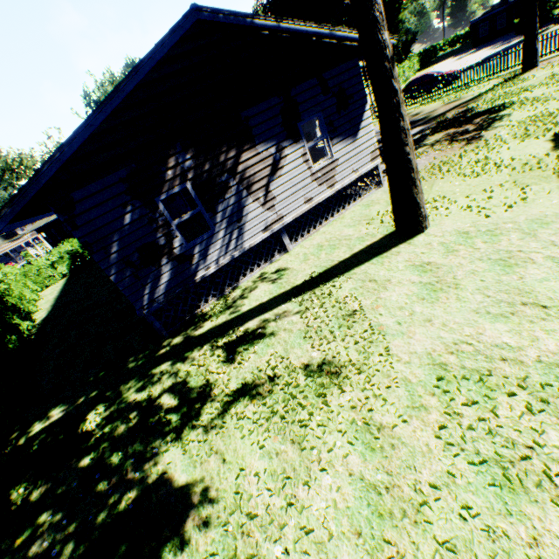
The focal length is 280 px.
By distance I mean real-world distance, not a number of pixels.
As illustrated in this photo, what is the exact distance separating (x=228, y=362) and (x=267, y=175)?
580 centimetres

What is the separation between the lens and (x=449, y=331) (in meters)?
4.76

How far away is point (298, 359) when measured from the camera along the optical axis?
18.5 feet

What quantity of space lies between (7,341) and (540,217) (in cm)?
1744

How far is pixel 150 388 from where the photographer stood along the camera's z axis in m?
6.82

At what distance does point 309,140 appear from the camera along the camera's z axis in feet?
43.8

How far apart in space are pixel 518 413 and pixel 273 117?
882 centimetres

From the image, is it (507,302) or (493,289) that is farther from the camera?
(493,289)

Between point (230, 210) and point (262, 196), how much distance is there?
1178mm

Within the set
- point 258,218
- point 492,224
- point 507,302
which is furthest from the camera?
point 258,218

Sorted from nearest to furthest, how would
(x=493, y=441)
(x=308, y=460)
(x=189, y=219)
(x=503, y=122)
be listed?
1. (x=493, y=441)
2. (x=308, y=460)
3. (x=503, y=122)
4. (x=189, y=219)

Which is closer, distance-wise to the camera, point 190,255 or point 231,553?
point 231,553

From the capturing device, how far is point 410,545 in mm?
2840

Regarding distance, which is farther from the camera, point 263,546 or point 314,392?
point 314,392

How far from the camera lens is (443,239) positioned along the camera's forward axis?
6.91 m

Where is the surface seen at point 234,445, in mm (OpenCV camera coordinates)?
(-751, 2762, 4664)

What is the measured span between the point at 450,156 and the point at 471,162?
1.46 m

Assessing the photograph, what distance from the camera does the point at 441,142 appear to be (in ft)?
42.4

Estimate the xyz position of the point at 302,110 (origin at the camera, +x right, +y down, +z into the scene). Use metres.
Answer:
(0.73, -5.36, 8.86)

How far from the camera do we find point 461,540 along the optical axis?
9.17 feet

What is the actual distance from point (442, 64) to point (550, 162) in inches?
1910

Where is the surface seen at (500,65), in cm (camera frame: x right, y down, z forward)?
(1534, -1485, 1944)

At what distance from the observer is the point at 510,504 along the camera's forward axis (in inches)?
112
